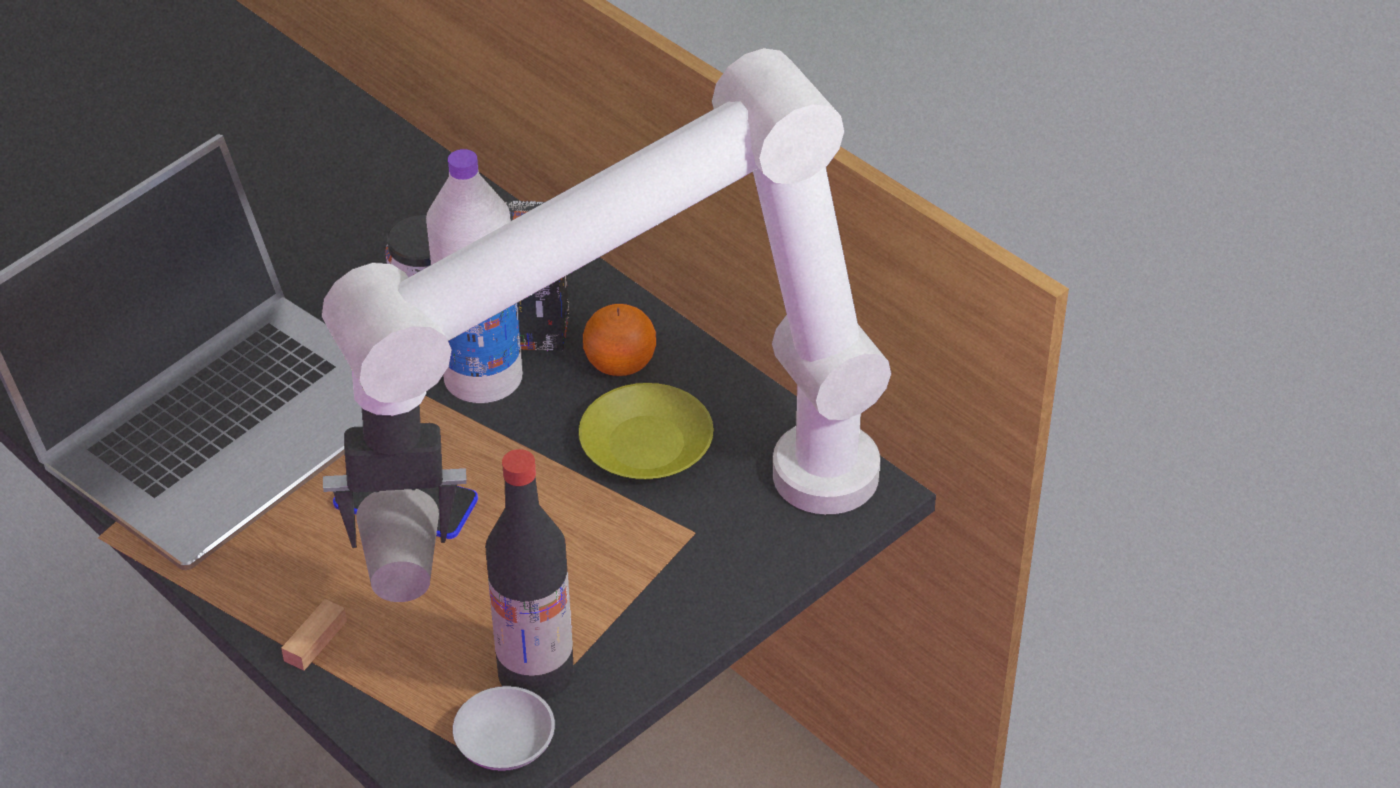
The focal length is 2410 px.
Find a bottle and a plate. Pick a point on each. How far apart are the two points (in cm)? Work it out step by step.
Bottle: pixel (529, 587), depth ≈ 225.2 cm
Plate: pixel (646, 430), depth ≈ 263.2 cm
Difference in the image plane ≈ 17.3 cm
Depth difference = 263.2 - 225.2 = 38.0 cm
Straight-line distance = √(difference in the image plane² + depth difference²) = √(17.3² + 38.0²) = 41.8 cm
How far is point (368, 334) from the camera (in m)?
2.102
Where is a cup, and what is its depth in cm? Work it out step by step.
Pixel: (398, 542)
Edge pixels: (396, 490), (402, 601)
Size in the image = √((402 - 396)² + (601 - 490)²) = 111 px
Physical size ≈ 10.8 cm
Depth = focal length × physical size / size in the image = 2410 × 10.8 / 111 = 234.5 cm
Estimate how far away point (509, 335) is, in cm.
262.4
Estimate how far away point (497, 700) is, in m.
2.352
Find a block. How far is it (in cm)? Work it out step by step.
Pixel: (314, 634)
Edge pixels: (289, 663), (339, 606)
Size in the image = √((339 - 289)² + (663 - 606)²) = 76 px
Physical size ≈ 7.8 cm
Depth = focal length × physical size / size in the image = 2410 × 7.8 / 76 = 247.3 cm
